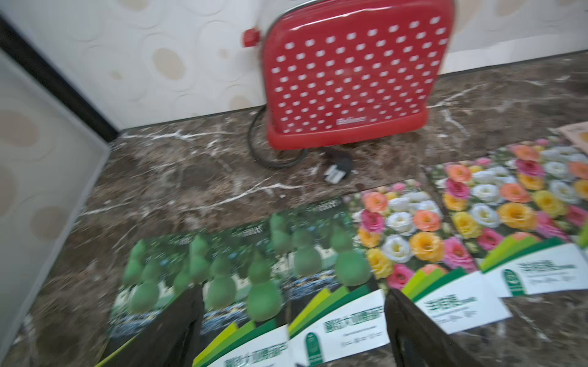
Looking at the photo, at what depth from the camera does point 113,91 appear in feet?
1.434

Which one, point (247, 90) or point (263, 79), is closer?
point (263, 79)

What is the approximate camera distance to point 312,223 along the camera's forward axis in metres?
0.293

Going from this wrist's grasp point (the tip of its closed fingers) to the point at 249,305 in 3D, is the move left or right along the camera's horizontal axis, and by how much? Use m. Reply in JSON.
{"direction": "left", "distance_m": 0.050}

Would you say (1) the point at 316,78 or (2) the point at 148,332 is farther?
(1) the point at 316,78

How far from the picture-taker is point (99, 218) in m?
0.347

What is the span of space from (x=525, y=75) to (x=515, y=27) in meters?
0.107

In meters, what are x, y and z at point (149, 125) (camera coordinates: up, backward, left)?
(0.129, -0.493, 0.338)

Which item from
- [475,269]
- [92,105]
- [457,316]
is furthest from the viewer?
[92,105]

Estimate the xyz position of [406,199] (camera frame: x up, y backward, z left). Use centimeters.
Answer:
(-2.2, -29.5, -16.5)

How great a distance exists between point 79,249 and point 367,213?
0.443 m

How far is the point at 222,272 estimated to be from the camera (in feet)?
0.891

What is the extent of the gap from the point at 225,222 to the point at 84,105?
0.415 m

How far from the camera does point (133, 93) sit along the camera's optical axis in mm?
444

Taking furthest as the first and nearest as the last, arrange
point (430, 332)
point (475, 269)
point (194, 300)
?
point (475, 269) > point (194, 300) > point (430, 332)

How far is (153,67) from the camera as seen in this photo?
1.350ft

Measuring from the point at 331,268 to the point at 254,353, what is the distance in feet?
0.394

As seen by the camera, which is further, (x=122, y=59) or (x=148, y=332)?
(x=122, y=59)

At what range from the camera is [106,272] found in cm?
29.5

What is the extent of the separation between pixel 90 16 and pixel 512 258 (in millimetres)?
694

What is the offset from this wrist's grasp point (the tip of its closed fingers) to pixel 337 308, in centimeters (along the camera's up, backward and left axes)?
(-8.2, -13.6, -5.2)

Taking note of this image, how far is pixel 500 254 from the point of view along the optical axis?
0.243 meters

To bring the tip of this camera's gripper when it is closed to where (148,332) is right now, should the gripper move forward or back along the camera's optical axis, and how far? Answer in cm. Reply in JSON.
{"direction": "back", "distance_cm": 2.7}

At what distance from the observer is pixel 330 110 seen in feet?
1.015

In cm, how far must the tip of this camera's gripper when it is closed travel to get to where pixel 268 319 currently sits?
17.2

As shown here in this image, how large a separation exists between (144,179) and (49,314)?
21.0 cm

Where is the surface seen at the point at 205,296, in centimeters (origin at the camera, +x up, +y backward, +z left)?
(-13.3, -25.8, 10.7)
